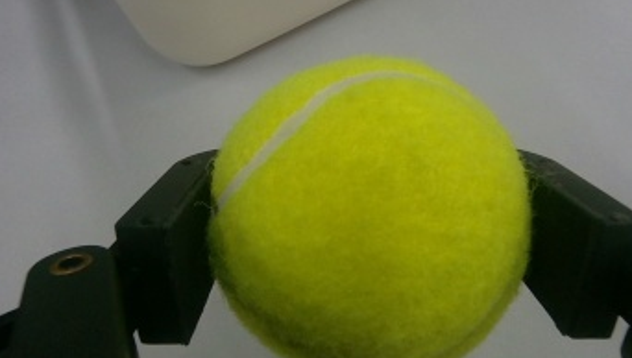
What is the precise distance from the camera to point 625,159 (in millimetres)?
169

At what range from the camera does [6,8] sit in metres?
0.246

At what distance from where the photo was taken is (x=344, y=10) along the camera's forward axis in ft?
0.715

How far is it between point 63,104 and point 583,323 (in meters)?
0.237

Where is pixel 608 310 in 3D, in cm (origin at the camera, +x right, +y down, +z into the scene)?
(5.5, 2.5, 7.3)

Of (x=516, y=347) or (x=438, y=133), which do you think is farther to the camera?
(x=516, y=347)

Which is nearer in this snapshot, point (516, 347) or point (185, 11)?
point (516, 347)

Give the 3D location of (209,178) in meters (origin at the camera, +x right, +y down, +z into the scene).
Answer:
(-0.024, 0.000, 0.091)

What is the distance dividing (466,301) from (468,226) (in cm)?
1.4

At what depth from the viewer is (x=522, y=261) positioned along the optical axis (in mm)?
80

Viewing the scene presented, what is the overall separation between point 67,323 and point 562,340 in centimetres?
15.7

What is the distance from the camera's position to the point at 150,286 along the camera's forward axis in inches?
2.87

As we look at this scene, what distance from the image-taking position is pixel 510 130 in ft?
0.590

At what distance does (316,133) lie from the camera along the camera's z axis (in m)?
0.074

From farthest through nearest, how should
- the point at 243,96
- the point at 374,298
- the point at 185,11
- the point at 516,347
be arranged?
the point at 243,96, the point at 185,11, the point at 516,347, the point at 374,298

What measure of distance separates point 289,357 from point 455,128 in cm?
5.5

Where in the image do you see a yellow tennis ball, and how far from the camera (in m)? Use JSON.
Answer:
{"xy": [370, 216], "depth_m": 0.071}

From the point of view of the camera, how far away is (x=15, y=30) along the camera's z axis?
23.7 cm
